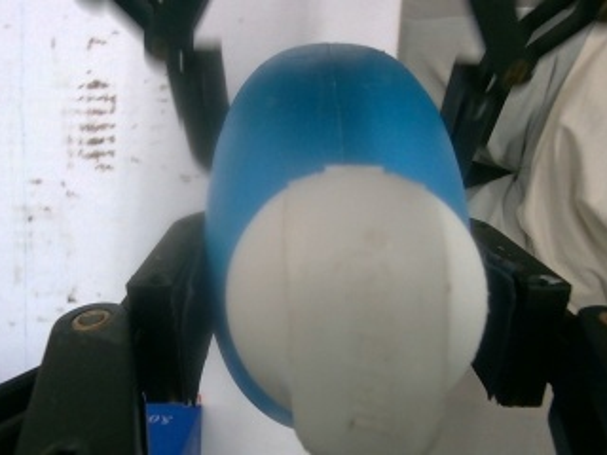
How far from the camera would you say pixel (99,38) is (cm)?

32.4 cm

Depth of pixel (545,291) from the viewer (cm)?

7.2 cm

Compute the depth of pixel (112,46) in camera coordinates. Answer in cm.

32.5 cm

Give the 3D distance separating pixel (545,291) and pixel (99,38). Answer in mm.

364 mm

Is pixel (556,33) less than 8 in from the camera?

yes

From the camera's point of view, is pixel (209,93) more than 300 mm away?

no

